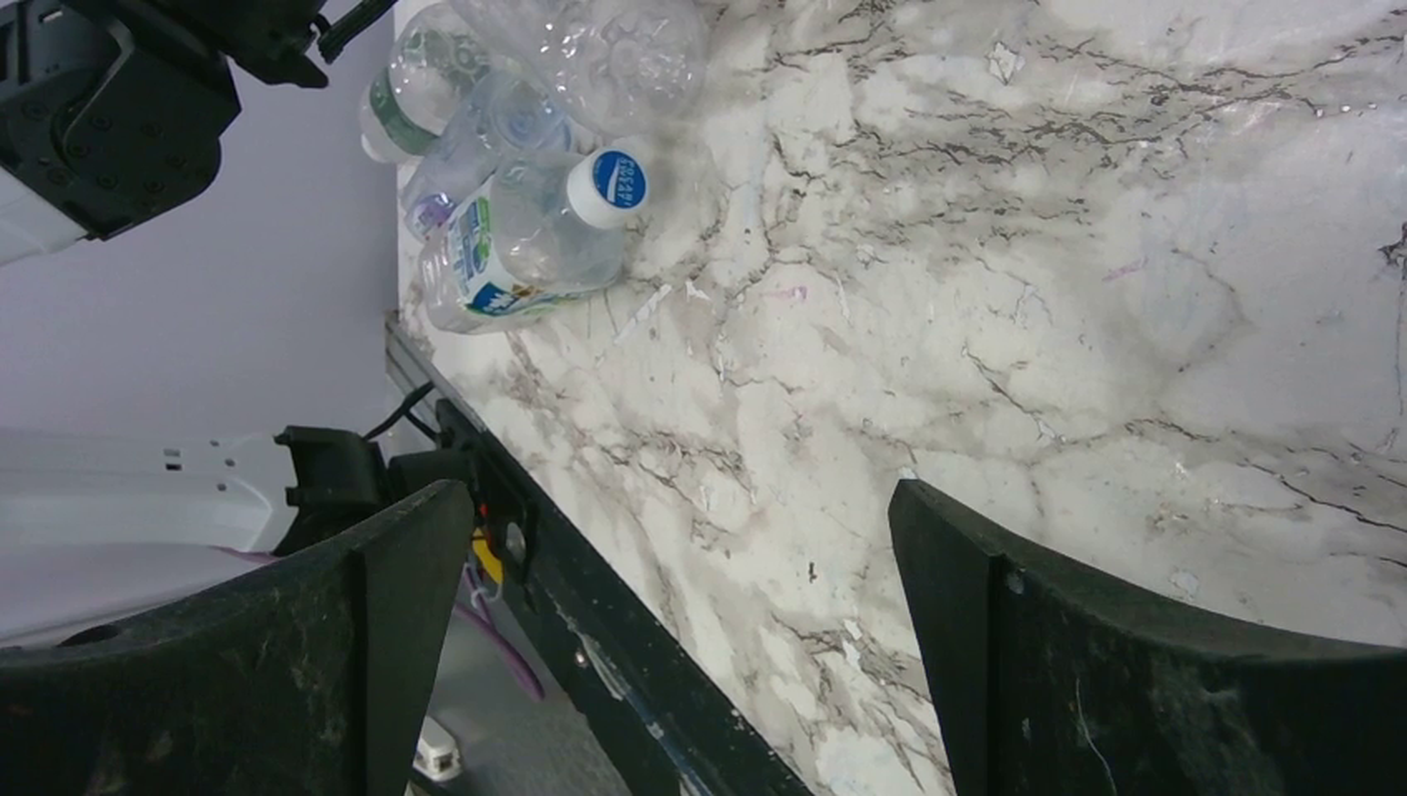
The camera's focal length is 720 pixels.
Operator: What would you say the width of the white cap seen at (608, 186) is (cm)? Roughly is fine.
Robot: 3
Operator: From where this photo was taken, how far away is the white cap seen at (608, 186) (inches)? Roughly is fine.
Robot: 12
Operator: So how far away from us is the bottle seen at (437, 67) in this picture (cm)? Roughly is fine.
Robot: 41
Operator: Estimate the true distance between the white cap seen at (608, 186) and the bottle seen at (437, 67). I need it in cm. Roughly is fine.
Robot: 20
